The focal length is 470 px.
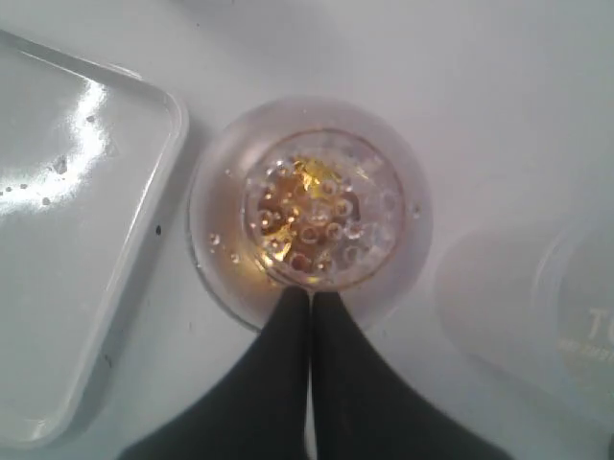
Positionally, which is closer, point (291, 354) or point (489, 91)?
point (291, 354)

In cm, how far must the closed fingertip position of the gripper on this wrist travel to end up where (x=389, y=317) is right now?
21.6

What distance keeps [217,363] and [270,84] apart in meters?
0.191

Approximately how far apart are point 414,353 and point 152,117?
0.239m

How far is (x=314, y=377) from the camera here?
102 millimetres

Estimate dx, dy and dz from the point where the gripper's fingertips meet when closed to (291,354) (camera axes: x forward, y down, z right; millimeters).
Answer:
(-34, -8, -4)

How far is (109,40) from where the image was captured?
320 millimetres

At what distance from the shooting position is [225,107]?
326 mm

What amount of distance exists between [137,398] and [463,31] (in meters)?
0.340

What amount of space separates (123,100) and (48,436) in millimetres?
213

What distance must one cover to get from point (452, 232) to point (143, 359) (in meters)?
0.224

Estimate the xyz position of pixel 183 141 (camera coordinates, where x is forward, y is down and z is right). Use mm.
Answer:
(316, -46, -82)

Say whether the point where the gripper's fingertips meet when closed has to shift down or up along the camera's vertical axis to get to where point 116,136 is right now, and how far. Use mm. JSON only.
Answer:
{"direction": "up", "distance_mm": 82}

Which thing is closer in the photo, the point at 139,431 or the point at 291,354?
the point at 291,354

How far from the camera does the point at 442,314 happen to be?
32.9 cm

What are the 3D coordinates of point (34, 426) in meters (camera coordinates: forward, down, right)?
(0.286, 0.130, -0.163)

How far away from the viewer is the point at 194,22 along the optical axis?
32.9 cm

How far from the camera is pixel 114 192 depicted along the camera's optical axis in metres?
0.309

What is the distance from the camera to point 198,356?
0.306 m

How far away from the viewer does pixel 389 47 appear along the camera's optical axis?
345 millimetres

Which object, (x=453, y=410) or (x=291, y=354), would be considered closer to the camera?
(x=291, y=354)

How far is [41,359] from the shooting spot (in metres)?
0.293

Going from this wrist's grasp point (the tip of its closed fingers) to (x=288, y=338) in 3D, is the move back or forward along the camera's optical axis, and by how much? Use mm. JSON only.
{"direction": "back", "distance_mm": 29}

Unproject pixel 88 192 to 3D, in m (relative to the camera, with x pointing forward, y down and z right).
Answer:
(0.307, -0.011, -0.140)

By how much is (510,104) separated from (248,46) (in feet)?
0.642
